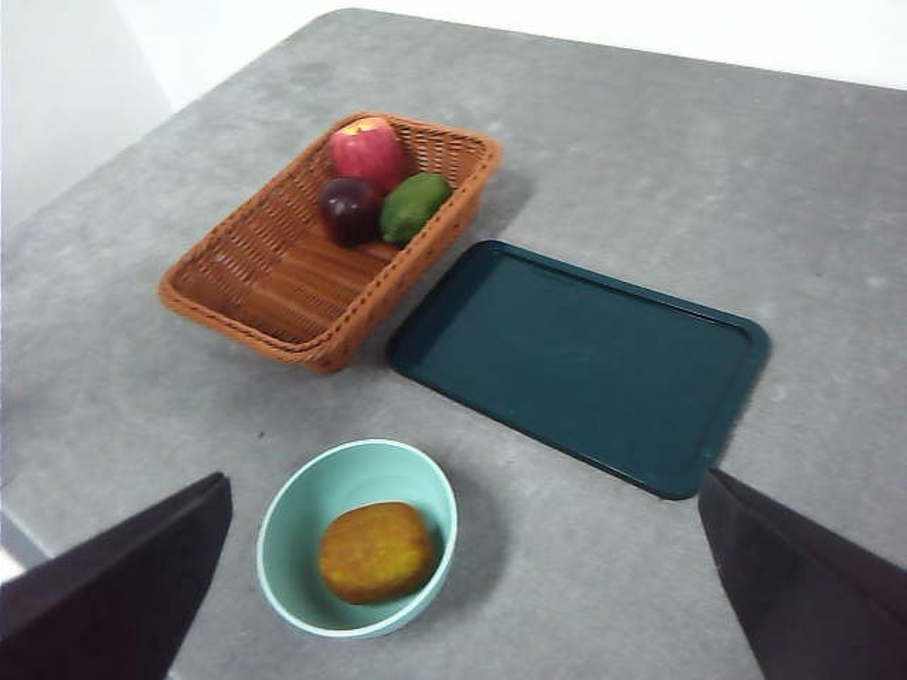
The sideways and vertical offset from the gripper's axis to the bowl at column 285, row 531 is 0.113 meters to the left and 0.188 meters down.
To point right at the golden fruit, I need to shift 0.053 meters to the left and 0.184 meters down.
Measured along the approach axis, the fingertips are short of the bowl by 0.228 meters.
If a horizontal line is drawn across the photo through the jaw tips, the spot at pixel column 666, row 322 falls above it.
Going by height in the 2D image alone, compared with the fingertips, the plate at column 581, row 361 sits higher.
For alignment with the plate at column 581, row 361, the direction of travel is right.
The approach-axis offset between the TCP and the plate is 0.348 meters.
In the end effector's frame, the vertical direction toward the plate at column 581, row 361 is down.
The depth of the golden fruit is 0.381 meters.
